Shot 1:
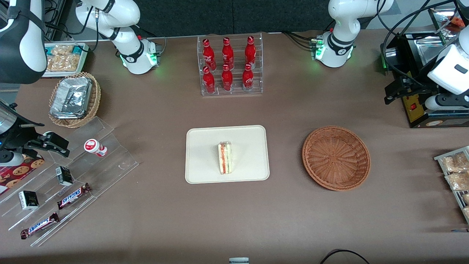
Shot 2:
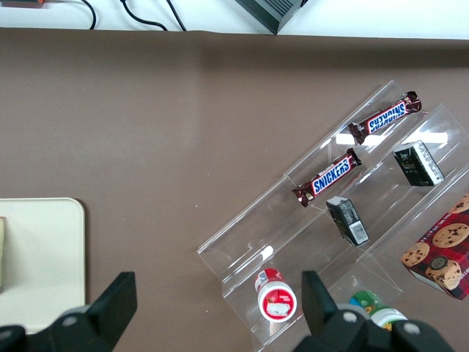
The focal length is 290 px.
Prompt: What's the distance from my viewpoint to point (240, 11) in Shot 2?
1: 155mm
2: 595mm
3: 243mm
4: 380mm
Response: 2

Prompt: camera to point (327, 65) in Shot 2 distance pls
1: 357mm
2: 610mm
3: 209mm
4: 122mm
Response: 2

